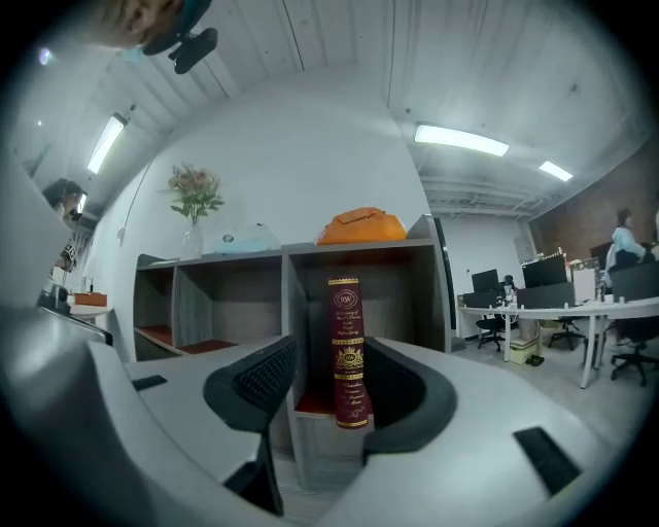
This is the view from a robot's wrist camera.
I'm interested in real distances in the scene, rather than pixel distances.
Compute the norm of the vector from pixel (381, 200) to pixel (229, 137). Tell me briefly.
The distance is about 0.866 m.
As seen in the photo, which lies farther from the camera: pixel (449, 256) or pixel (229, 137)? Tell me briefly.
Pixel (449, 256) is the more distant one.
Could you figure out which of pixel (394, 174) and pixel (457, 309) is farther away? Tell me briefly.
Pixel (457, 309) is more distant.
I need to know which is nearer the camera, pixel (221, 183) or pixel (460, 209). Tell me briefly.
Pixel (221, 183), I think.
